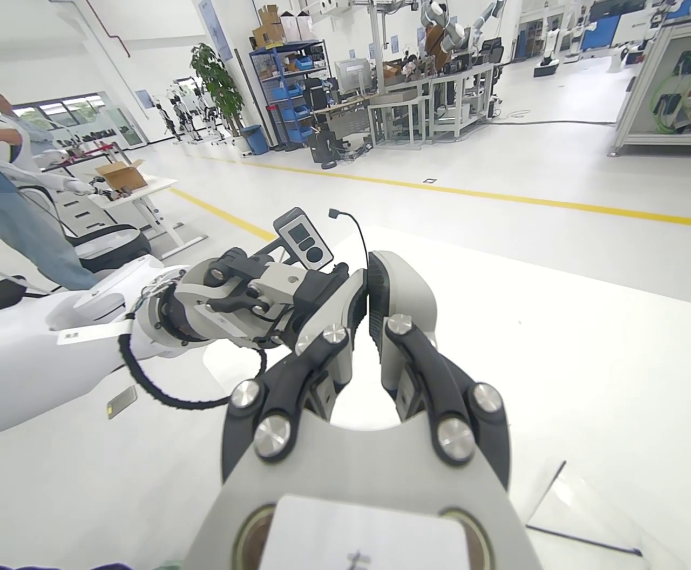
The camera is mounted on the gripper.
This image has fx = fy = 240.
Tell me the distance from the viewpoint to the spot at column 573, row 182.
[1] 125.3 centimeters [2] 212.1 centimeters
[2]
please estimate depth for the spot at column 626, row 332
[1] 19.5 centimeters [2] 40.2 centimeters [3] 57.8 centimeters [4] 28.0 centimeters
[2]
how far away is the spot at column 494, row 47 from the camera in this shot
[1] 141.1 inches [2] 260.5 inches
[1]
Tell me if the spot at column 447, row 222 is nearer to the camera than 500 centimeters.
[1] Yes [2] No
[1]
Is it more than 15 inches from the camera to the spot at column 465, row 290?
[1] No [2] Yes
[2]
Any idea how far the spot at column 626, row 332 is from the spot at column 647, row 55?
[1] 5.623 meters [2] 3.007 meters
[2]
